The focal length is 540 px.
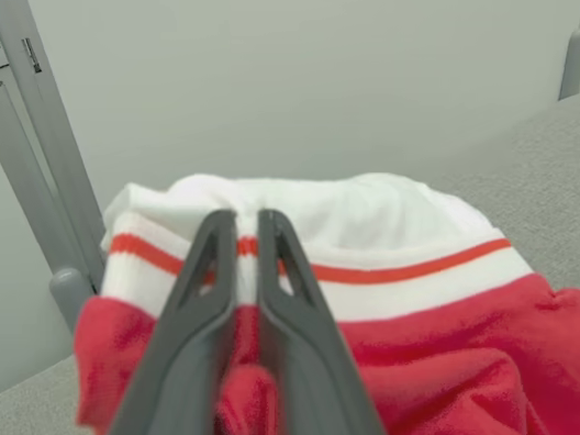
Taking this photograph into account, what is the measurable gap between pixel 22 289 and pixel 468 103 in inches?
29.93

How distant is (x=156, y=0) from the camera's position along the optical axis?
540 mm

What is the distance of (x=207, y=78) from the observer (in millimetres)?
616

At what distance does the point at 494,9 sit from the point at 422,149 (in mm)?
248

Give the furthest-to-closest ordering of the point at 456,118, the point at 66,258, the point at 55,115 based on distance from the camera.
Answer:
1. the point at 456,118
2. the point at 66,258
3. the point at 55,115

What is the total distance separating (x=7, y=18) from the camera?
0.463m

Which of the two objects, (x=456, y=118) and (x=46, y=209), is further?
(x=456, y=118)

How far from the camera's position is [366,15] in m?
0.724

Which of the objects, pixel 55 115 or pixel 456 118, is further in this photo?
pixel 456 118

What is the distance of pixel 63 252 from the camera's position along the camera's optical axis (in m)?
0.601

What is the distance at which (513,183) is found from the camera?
1.470 ft

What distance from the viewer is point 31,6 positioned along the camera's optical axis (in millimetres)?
470

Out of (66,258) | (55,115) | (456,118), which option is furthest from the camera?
(456,118)

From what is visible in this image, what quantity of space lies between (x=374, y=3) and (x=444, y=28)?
0.161 m

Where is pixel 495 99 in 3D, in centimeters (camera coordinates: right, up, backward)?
(36.3, 21.2, -99.3)

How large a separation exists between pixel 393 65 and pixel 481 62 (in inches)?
8.27

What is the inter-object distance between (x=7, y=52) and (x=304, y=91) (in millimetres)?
374

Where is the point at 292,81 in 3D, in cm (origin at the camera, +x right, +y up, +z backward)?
(0.3, 17.7, -69.6)

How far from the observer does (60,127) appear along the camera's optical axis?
538 millimetres

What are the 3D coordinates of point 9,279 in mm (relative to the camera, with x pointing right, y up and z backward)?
(-314, -70, -572)

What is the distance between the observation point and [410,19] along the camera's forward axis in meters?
0.777

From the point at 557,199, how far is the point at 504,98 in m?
0.649
